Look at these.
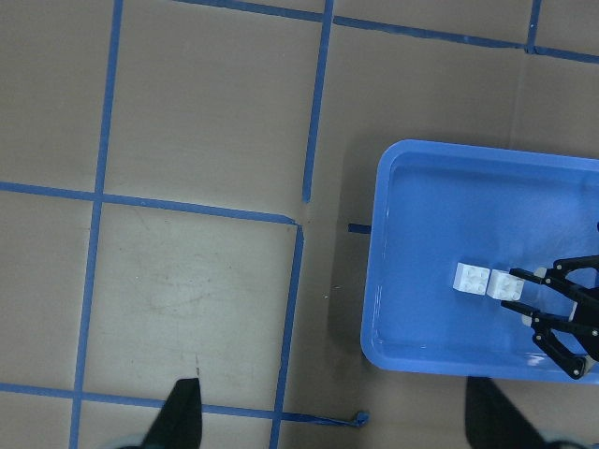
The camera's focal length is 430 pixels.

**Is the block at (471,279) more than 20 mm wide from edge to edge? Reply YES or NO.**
YES.

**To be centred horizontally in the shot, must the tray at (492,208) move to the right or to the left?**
Left.

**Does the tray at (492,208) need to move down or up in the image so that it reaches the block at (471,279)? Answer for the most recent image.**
Down.

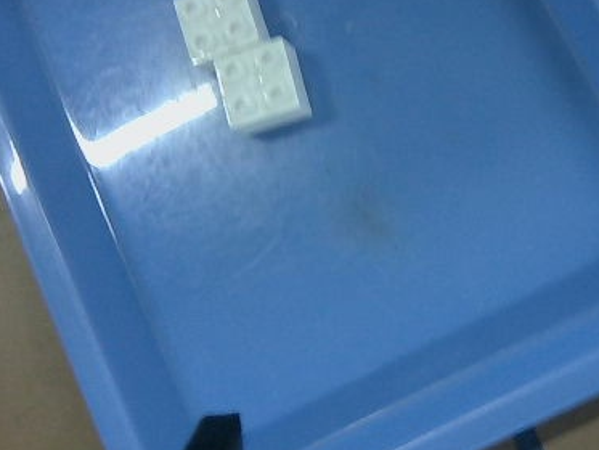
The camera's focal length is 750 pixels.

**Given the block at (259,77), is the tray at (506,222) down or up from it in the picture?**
Down.

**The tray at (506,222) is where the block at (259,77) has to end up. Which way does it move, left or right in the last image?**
Right.

